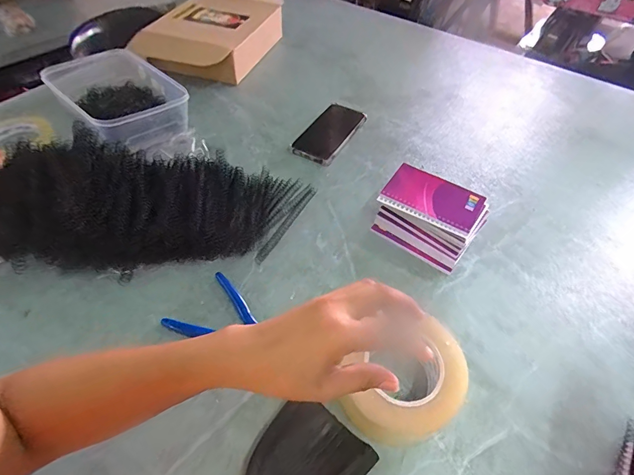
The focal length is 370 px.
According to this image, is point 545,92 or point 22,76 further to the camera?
point 22,76

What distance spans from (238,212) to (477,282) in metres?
0.354

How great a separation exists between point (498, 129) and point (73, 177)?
759 mm

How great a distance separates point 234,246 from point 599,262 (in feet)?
1.764

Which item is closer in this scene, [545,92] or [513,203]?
[513,203]

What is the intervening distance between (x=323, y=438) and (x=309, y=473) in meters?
0.031

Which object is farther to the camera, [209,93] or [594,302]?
[209,93]

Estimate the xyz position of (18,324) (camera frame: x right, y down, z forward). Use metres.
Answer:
(-0.358, 0.106, 0.468)

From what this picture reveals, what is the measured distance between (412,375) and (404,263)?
0.164m

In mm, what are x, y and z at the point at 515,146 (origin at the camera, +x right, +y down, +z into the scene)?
(394, -182, 720)

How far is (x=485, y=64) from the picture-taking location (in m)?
0.965

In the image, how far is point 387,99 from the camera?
0.816 m

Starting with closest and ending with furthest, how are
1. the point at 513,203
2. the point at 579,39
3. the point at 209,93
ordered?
the point at 513,203 < the point at 209,93 < the point at 579,39

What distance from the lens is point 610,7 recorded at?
1505mm

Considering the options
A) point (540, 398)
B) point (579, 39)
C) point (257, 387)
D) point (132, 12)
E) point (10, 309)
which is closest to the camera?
point (257, 387)

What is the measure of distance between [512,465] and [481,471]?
0.108ft

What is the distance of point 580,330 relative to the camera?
0.459m

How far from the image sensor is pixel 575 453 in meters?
0.363

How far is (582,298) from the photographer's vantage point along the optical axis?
1.601 feet

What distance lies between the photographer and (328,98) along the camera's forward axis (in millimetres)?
775

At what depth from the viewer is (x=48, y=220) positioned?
0.532m

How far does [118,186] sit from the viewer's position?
1.771ft

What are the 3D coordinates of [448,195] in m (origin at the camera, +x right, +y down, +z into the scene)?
(0.188, -0.059, 0.522)
